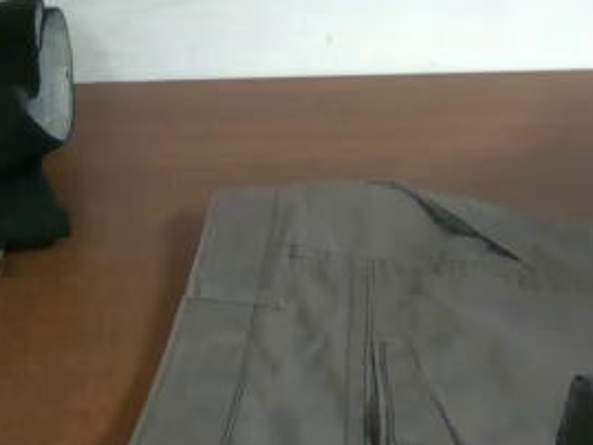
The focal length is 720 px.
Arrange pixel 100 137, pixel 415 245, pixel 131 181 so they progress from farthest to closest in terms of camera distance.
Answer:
pixel 100 137 > pixel 131 181 > pixel 415 245

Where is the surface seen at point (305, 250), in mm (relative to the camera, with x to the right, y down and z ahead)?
(4, 15, 417)

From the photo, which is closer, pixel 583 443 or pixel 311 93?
pixel 583 443

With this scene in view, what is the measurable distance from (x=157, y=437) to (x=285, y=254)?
14.1 centimetres

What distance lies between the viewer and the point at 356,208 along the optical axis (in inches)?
17.94

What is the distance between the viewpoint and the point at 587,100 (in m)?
0.614

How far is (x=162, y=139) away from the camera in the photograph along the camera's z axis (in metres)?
0.515

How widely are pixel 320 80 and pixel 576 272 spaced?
28.3 centimetres

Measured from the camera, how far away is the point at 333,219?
0.445m

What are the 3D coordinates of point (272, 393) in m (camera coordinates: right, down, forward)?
(-0.012, 0.076, 0.328)

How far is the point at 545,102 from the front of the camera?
60.5 cm

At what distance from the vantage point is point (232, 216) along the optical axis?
43.9 cm

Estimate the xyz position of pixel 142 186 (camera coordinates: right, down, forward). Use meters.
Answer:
(-0.102, -0.024, 0.462)

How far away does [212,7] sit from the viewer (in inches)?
22.96

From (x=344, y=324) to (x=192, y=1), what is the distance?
333 mm

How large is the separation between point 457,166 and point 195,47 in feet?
0.800

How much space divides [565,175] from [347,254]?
0.186 meters

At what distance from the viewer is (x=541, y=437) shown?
32.2 centimetres

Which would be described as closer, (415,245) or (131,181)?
(415,245)

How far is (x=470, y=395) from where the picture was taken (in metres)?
0.338

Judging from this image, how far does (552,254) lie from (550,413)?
0.123m

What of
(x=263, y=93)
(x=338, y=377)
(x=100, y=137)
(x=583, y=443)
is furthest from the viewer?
(x=263, y=93)

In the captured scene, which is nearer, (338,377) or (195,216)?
(338,377)
